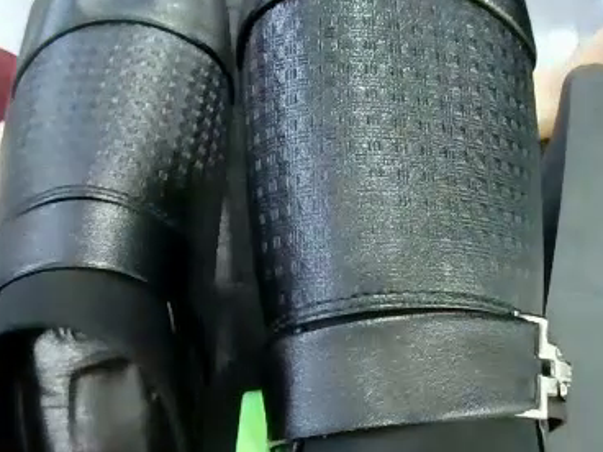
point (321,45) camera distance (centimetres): 11.6
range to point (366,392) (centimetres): 10.1
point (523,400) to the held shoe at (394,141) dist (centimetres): 5.5
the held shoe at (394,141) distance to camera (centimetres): 11.1
